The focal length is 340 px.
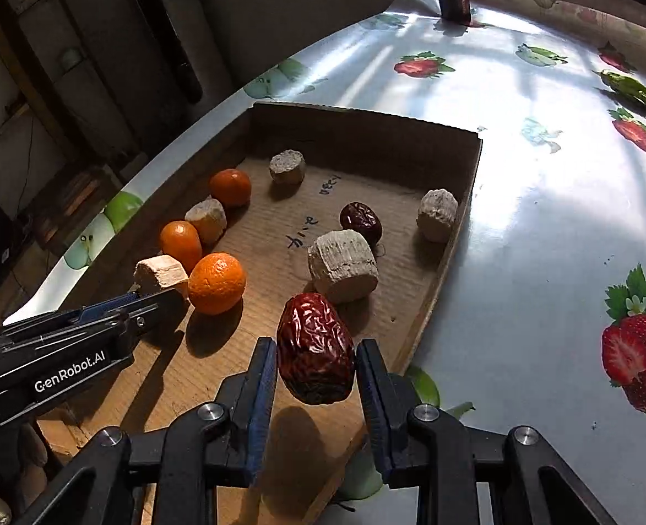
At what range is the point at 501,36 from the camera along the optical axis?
1.272 ft

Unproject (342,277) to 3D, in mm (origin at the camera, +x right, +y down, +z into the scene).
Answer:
(9, 7, 161)

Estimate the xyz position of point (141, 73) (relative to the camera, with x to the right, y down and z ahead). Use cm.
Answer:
(-100.0, -105.1, 146.7)

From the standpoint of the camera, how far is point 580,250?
0.169m

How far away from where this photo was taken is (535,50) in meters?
0.345

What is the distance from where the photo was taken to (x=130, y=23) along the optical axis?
1242mm

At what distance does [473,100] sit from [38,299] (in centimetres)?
45.4

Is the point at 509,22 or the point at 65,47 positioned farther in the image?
the point at 65,47

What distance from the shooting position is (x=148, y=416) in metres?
0.163

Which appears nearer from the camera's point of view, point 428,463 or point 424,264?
point 428,463

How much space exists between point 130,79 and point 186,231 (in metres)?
1.860

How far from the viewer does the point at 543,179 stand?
0.208m

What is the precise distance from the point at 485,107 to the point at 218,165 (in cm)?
25.4

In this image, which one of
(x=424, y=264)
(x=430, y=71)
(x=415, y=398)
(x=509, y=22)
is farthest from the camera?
(x=509, y=22)

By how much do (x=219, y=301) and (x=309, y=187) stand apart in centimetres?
11.3

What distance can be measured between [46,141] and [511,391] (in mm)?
2113

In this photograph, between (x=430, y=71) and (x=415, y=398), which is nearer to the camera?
(x=415, y=398)

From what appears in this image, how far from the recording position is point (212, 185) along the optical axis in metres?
0.235

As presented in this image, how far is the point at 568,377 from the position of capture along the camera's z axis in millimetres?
132

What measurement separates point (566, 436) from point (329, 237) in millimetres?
161

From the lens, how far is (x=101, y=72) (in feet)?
4.280

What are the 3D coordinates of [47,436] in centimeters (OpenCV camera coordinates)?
(-15.4, 9.9, 12.3)

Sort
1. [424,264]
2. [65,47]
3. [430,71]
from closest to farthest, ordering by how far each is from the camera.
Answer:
[424,264] < [430,71] < [65,47]
